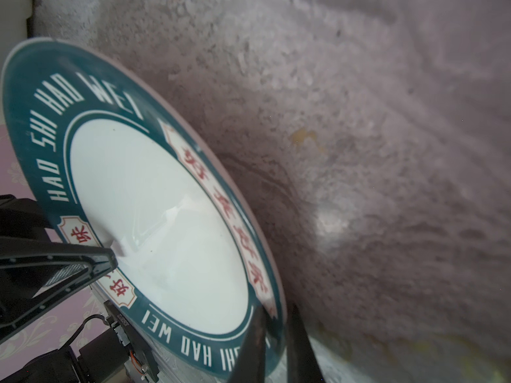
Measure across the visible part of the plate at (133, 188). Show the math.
Actual span ≈ 15.7 cm
Edges: (18, 45), (273, 368)
Span in pixels = sqrt((273 - 18)^2 + (368 - 45)^2) = 412 px
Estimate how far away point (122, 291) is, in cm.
18.1
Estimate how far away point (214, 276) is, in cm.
11.0
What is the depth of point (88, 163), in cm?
12.6
